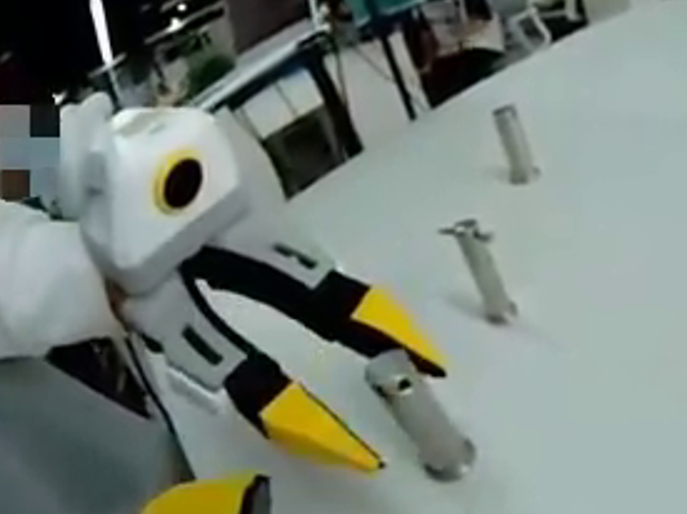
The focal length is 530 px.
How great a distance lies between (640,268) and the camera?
0.265 meters

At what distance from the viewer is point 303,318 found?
24.2 cm

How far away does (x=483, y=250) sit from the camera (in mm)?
268

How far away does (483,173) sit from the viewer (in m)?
0.478

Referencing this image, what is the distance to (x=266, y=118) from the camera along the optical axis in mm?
2186

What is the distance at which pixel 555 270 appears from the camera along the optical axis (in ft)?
0.997

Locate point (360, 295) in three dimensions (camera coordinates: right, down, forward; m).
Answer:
(0.008, 0.017, 0.237)

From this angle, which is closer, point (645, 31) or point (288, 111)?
point (645, 31)

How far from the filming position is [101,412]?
342 mm

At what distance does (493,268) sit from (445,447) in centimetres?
10.6

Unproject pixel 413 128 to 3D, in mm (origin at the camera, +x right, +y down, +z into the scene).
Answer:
(93, -179, 724)

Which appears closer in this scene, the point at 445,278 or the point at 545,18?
the point at 445,278

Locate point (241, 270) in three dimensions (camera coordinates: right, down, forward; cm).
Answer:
(-4.9, 0.6, 25.0)

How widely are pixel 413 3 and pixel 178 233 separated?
189.9 centimetres

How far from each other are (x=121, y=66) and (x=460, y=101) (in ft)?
17.431

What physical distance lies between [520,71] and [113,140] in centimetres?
71.0

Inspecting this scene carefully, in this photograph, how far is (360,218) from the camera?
1.707ft

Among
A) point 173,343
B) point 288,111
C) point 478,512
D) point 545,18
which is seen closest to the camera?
point 478,512

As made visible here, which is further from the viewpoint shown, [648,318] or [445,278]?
[445,278]

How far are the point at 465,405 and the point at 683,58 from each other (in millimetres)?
553

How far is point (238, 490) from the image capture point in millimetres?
103

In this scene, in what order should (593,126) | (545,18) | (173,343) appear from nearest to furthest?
(173,343)
(593,126)
(545,18)

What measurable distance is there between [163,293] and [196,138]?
6.9cm
